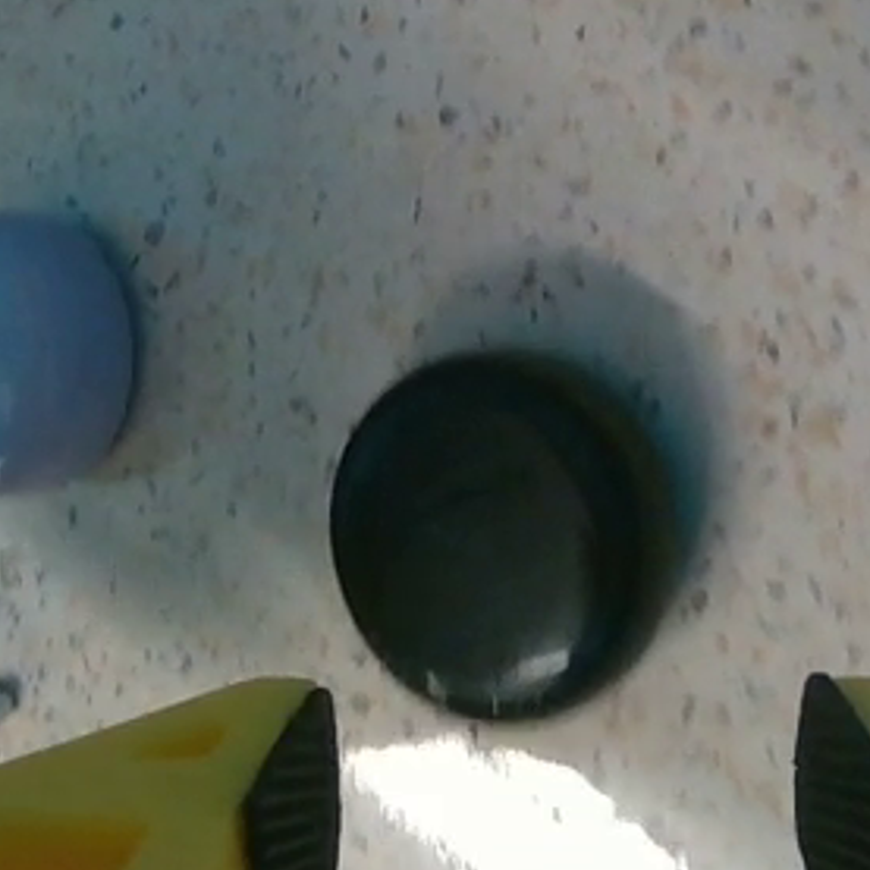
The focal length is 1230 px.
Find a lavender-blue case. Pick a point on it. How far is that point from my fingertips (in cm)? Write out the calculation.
Where the fingertips would meet: pixel (566, 736), depth ≈ 9.3 cm
Lavender-blue case: pixel (14, 350), depth ≈ 20.5 cm
Ahead = object depth − fingertip depth = 20.5 − 9.3 = 11.2 cm
Right of the fingertips ≈ -9.1 cm
Down from the fingertips ≈ -2.3 cm
Total distance = √(ahead² + right² + down²) = √(11.2² + (-9.1)² + (-2.3)²) = 14.6 cm
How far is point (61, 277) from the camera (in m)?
0.206
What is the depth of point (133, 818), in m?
0.068
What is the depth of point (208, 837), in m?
0.065
